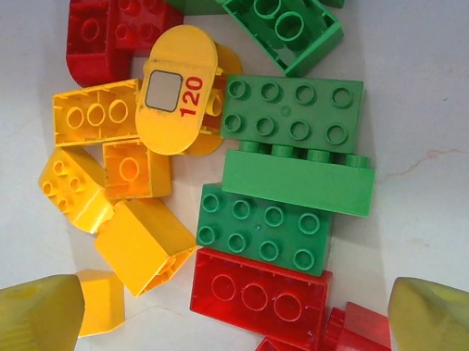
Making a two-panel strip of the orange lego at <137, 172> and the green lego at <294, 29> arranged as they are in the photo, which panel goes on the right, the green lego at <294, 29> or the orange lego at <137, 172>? the green lego
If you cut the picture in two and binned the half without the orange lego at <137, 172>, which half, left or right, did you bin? right
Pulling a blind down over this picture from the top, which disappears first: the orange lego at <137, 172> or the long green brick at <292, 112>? the long green brick
